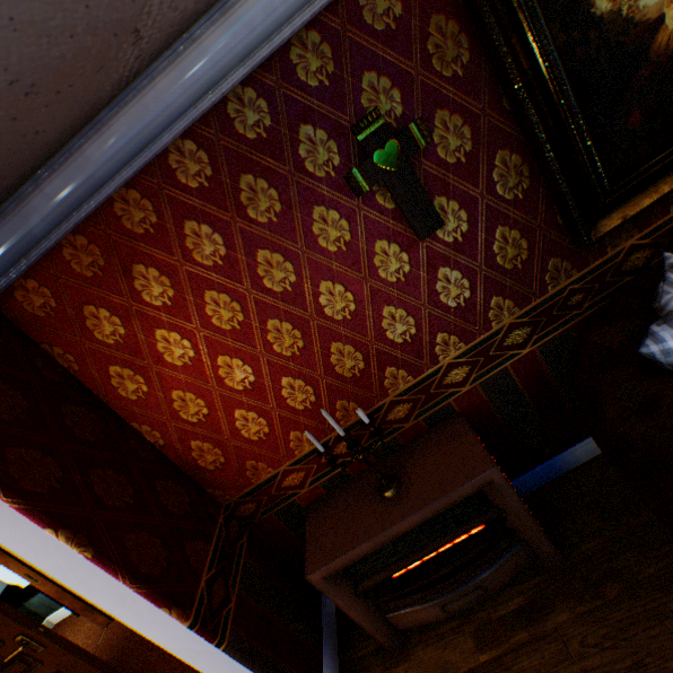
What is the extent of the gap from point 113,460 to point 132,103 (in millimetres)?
1711

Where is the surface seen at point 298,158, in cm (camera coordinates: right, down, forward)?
(-18, -84, 171)

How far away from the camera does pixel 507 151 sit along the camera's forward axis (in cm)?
175

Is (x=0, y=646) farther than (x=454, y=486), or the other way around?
(x=0, y=646)

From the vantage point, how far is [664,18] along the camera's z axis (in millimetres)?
1578

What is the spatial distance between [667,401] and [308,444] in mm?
1757

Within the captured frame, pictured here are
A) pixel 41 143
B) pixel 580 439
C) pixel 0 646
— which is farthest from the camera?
pixel 0 646

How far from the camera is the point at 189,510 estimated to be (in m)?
2.14

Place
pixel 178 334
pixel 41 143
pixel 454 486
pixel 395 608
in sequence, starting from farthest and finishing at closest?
pixel 395 608, pixel 178 334, pixel 454 486, pixel 41 143

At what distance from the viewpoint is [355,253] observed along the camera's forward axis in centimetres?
189

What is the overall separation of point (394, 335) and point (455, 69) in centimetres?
130

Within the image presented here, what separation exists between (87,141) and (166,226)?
44cm

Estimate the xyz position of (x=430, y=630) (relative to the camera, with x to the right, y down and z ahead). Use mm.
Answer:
(586, 1822, 2247)

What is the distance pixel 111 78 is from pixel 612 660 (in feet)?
10.8

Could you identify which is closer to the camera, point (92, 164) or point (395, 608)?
point (92, 164)

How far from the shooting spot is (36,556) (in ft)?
5.07

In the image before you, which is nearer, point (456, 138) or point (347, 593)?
point (456, 138)

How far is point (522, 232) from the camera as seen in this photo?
1897 mm

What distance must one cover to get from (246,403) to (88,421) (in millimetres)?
818

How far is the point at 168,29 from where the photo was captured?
1.34m

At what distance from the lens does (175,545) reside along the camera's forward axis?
6.34 feet

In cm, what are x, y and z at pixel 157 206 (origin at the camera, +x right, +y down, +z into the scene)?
(-87, -63, 175)

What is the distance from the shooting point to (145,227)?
5.84 ft
